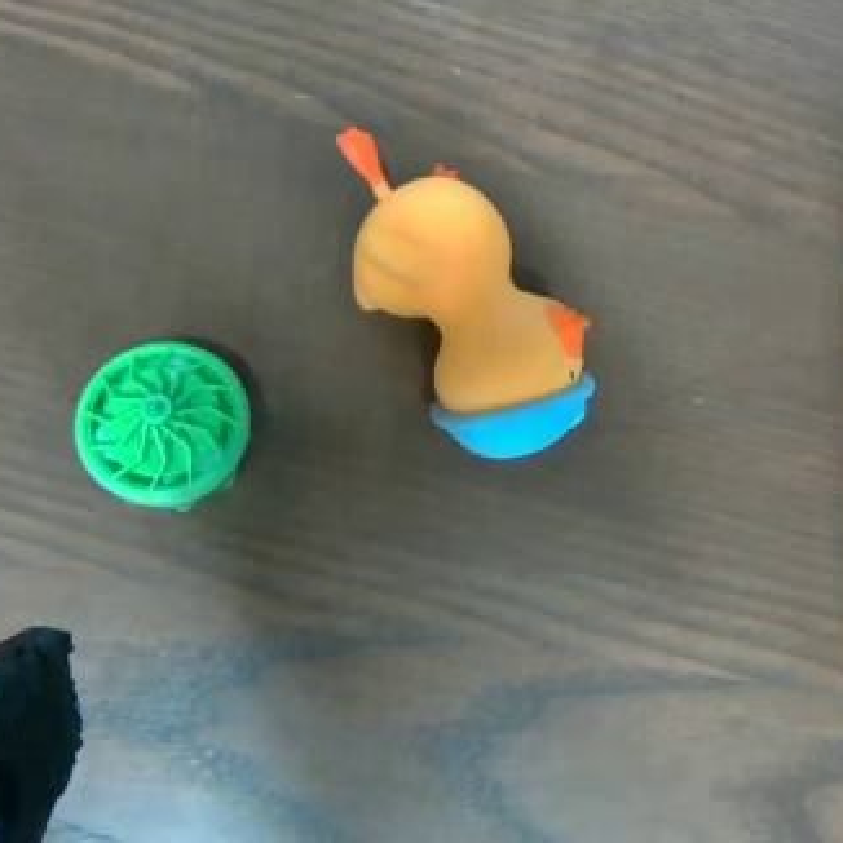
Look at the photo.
Suppose the green round toy at pixel (164, 420) and the orange duck toy at pixel (435, 244) swapped spots. In the image, which side of the green round toy at pixel (164, 420) would the orange duck toy at pixel (435, 244) then be on: right or left? Answer in JSON.

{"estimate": "left"}

Pushing the green round toy at pixel (164, 420) from its right side in the image, would it travel toward the middle or the edge of the photo? Answer in JSON.

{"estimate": "the edge"}

If you slide a sheet of paper up over the printed photo from its bottom edge, which of the orange duck toy at pixel (435, 244) or the green round toy at pixel (164, 420) gets hidden first? Answer in JSON.

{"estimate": "the green round toy"}

